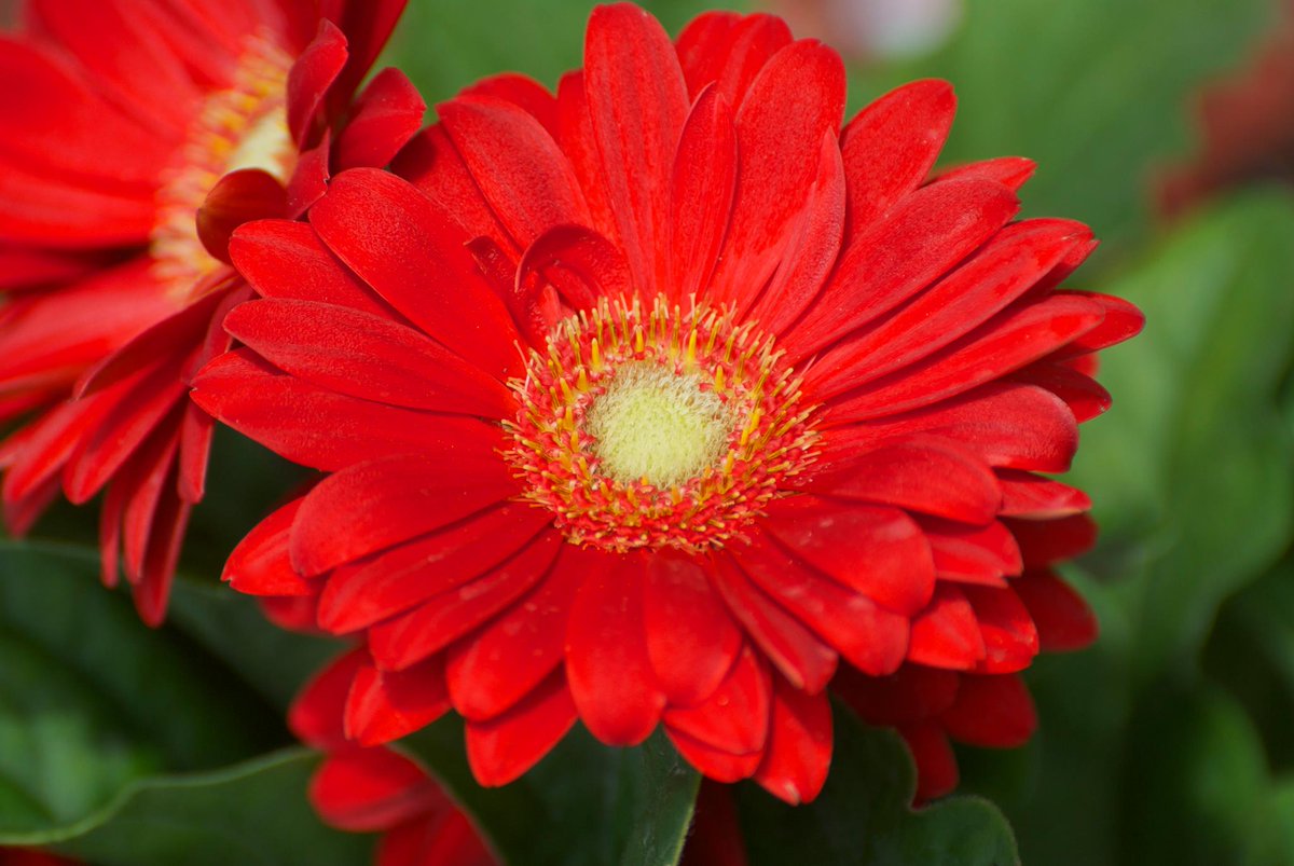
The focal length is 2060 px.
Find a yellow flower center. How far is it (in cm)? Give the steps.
Pixel: (220, 154)
Opposite edges: (161, 278), (279, 49)
Size in the image = √((279 - 161)² + (278 - 49)²) = 258 px
Real size ≈ 2.9 cm
Depth = focal length × real size / size in the image = 2060 × 2.9 / 258 = 23.2 cm
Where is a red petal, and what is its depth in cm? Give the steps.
Pixel: (328, 420)
Opposite edges: (193, 392), (500, 461)
Size in the image = √((500 - 193)² + (461 - 392)²) = 315 px
Real size ≈ 2.7 cm
Depth = focal length × real size / size in the image = 2060 × 2.7 / 315 = 17.7 cm
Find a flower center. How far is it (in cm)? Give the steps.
Pixel: (655, 427)
Opposite edges: (507, 430), (808, 425)
Size in the image = √((808 - 507)² + (430 - 425)²) = 301 px
Real size ≈ 3.1 cm
Depth = focal length × real size / size in the image = 2060 × 3.1 / 301 = 21.2 cm
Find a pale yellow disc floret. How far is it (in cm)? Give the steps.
Pixel: (658, 425)
Opposite edges: (584, 420), (731, 431)
Size in the image = √((731 - 584)² + (431 - 420)²) = 147 px
Real size ≈ 1.6 cm
Depth = focal length × real size / size in the image = 2060 × 1.6 / 147 = 22.4 cm
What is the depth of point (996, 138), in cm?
30.9
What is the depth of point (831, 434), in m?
0.20
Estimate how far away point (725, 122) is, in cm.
19.1
